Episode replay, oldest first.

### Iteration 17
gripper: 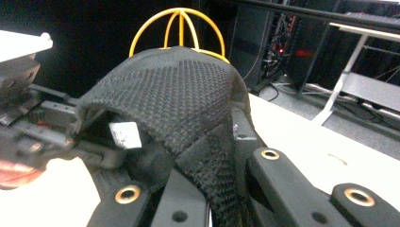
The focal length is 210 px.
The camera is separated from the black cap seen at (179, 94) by 3 in.
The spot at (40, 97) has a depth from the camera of 8 in.

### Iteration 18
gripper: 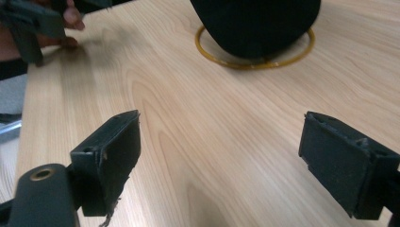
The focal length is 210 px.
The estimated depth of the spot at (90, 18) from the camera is 16 in.
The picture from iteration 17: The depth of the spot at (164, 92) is 3 in.
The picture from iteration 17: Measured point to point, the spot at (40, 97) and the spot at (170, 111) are 8 in apart.
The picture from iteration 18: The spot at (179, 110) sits 8 in from the camera.
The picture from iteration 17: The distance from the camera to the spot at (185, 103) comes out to 3 in.
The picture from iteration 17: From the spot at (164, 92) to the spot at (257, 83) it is 72 in.
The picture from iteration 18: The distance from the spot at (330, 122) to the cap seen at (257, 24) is 6 in.
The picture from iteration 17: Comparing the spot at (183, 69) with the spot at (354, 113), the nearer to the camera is the spot at (183, 69).
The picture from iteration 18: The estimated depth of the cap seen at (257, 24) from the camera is 8 in.
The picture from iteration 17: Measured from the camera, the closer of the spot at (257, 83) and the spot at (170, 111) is the spot at (170, 111).
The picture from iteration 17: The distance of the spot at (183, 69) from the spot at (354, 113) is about 86 in.
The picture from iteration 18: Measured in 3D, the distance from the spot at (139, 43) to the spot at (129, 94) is 5 in.
